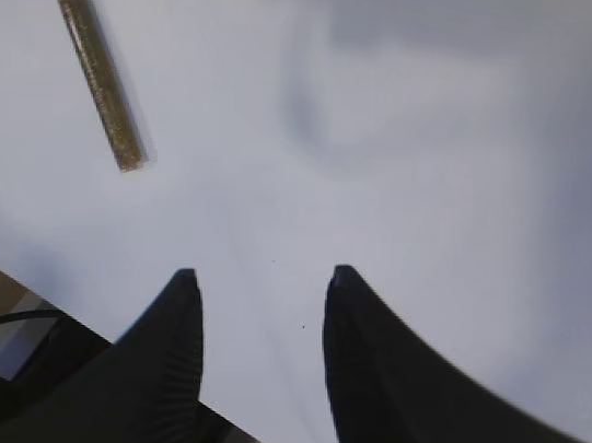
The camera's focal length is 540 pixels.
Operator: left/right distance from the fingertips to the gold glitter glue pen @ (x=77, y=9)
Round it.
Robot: left by 4 inches
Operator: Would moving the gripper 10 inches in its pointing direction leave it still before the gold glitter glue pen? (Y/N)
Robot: N
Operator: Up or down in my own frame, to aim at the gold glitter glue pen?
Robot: up
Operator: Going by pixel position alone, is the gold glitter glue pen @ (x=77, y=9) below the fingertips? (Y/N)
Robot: N
